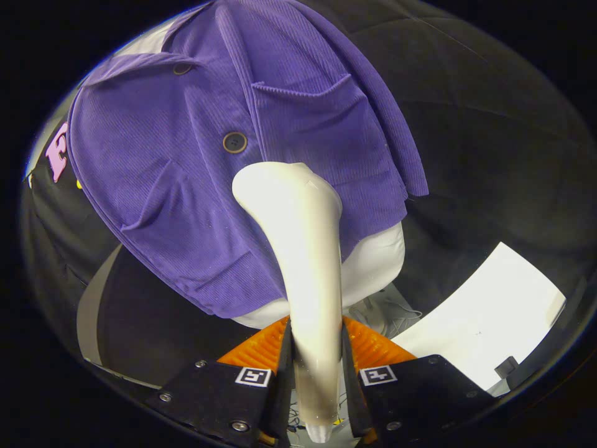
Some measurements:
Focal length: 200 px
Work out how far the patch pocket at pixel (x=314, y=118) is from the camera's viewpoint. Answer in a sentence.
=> I'd say 5.6 in.
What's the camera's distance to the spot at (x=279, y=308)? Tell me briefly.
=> Close to 10.2 in.
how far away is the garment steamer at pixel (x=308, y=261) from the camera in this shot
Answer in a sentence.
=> That's 4.5 in.
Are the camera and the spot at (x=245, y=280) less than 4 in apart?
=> No.
